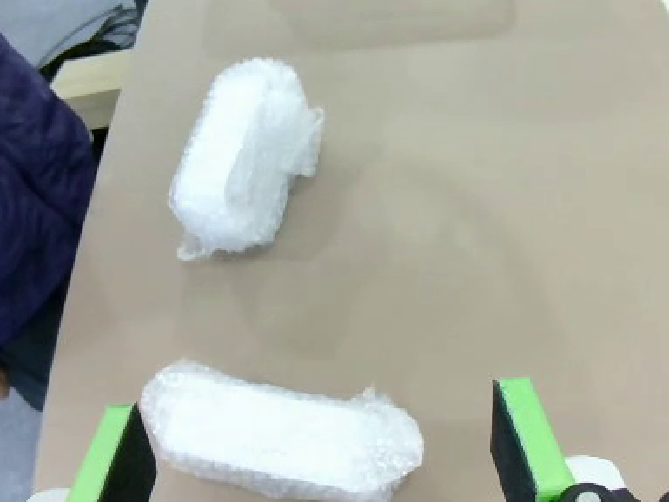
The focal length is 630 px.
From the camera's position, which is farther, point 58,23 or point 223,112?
point 58,23

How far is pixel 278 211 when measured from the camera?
0.508 metres

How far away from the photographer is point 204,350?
479 mm

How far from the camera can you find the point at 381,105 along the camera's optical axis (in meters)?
0.572

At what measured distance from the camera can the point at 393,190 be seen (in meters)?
0.526

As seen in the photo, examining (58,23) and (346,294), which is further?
(58,23)

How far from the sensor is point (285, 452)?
35.5 centimetres

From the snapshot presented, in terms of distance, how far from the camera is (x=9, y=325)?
0.646 meters

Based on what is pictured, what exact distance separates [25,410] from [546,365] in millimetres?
1494

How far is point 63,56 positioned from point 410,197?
192.1 cm

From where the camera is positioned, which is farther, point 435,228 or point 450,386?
point 435,228

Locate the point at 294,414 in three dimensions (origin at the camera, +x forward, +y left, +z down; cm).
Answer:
(36.5, 2.3, 9.7)

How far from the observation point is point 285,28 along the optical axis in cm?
64.1

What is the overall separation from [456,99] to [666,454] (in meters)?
0.355

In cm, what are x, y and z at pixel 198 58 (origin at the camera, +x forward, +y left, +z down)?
(63.9, 14.3, -20.4)

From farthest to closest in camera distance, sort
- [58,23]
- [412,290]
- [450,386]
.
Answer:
1. [58,23]
2. [412,290]
3. [450,386]

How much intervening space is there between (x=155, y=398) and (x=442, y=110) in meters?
0.355

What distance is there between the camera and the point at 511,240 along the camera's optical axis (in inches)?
19.23

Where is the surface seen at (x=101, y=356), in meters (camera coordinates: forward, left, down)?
(0.487, 0.189, 0.087)

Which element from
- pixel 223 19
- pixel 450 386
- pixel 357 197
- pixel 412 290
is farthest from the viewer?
pixel 223 19

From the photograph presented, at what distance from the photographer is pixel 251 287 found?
19.66 inches

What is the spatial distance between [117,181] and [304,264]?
0.688 ft

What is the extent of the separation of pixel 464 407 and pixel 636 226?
207 millimetres
